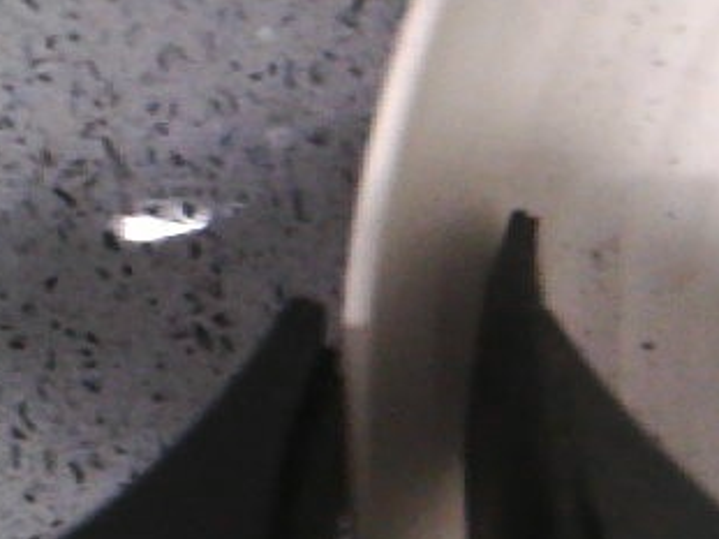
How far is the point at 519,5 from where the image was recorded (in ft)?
0.39

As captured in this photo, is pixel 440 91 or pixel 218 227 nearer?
pixel 440 91

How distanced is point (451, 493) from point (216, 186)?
4.6 centimetres

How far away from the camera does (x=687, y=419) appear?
0.14 m

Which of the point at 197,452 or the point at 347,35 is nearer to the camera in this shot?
the point at 197,452

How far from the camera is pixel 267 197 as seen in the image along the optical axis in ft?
0.46

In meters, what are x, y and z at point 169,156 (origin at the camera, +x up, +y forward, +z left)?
(0.014, 0.139, 0.023)

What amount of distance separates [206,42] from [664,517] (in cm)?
8.3

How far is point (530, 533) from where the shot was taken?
0.289 ft

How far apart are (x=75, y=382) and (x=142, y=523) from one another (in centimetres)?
7.3

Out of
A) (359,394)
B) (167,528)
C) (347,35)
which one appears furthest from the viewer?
(347,35)

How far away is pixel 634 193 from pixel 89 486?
77 millimetres

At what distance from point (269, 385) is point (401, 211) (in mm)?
26

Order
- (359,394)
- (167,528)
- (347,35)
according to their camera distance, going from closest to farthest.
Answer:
(167,528)
(359,394)
(347,35)

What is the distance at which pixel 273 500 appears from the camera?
0.259ft

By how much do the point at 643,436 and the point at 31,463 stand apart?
0.09 meters

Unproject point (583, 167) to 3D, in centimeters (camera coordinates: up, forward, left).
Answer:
(1.2, 13.0, -2.6)

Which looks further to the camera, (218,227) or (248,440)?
(218,227)

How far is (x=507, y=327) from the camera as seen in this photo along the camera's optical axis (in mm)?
110

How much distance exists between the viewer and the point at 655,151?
132 millimetres

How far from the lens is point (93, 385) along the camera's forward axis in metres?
0.15

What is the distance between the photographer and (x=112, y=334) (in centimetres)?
14.4

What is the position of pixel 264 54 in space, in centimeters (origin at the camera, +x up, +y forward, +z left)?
(2.6, 13.5, 1.1)
